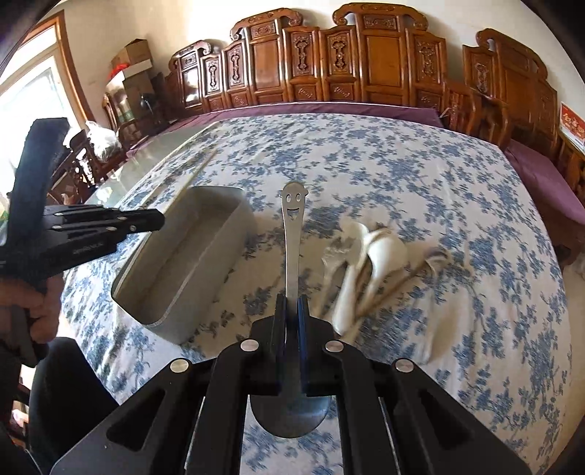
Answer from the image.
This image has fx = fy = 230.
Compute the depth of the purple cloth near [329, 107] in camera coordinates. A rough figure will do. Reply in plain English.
960 millimetres or so.
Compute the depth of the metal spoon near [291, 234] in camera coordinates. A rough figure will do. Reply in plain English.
136 millimetres or so.
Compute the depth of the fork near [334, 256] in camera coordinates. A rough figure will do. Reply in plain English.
257 millimetres or so.
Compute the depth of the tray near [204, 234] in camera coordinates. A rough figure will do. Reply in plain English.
320 millimetres or so.
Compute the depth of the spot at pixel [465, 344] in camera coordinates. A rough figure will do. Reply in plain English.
159 millimetres or so.
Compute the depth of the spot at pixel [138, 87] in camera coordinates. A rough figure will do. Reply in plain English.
1247 millimetres or so.
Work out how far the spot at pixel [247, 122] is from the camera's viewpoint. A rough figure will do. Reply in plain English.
Its depth is about 658 millimetres.
